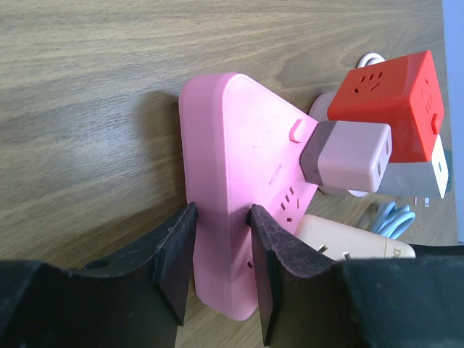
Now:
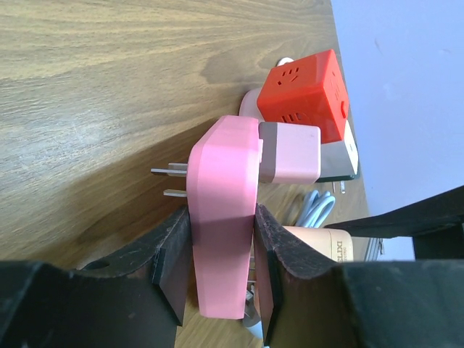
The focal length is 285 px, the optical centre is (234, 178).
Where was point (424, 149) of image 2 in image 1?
out of view
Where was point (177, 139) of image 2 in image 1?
hidden
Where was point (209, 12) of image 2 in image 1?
[290, 10]
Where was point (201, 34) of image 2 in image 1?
[280, 35]
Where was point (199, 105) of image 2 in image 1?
hidden
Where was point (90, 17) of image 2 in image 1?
[172, 31]
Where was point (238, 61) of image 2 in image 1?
[318, 61]
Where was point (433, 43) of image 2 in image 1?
out of view
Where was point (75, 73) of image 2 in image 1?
[154, 88]
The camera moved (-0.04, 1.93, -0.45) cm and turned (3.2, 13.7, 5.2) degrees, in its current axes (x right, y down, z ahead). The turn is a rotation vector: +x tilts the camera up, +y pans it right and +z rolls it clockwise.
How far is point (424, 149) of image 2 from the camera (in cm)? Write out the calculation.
Same point in image 1: out of view, so can't triangulate
Estimated depth: about 68.1 cm
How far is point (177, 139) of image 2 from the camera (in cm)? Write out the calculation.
Same point in image 1: hidden, so can't triangulate
Estimated depth: about 20.4 cm
